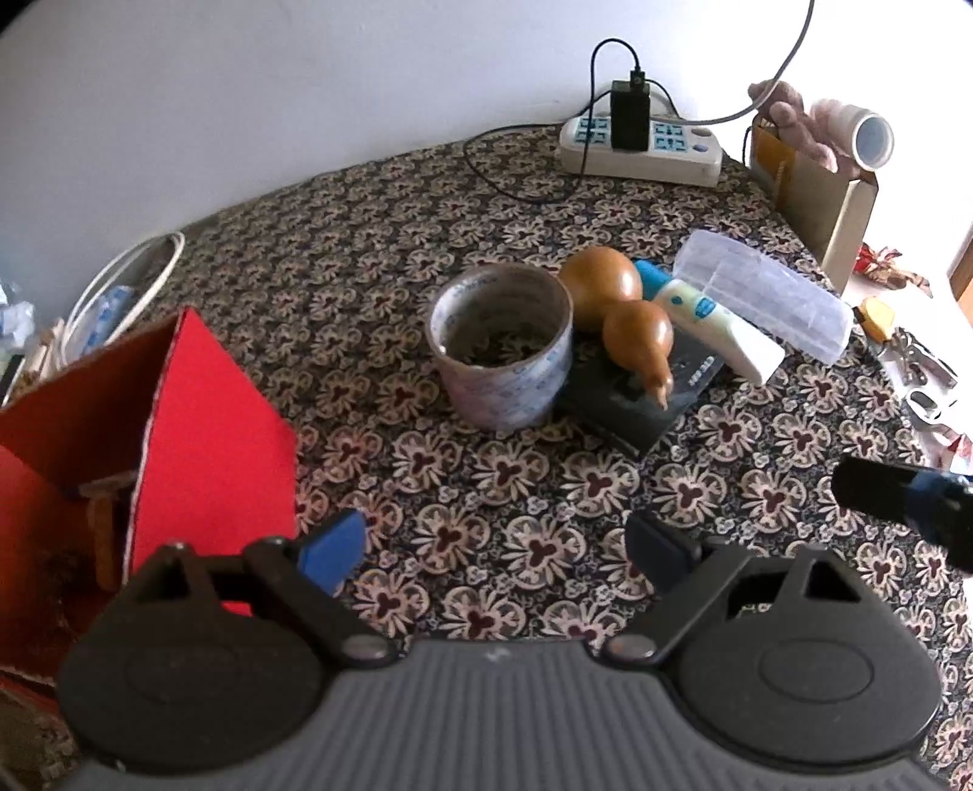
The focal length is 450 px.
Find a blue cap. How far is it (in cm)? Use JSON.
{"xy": [652, 277], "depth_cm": 30.0}
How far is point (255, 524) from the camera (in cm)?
20.8
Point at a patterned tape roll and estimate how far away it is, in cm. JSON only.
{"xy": [502, 347], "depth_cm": 30.8}
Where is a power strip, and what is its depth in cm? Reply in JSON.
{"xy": [641, 164], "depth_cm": 39.1}
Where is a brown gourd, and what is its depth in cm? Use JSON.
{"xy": [621, 317], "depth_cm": 24.2}
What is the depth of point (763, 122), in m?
0.37
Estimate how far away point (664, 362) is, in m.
0.23
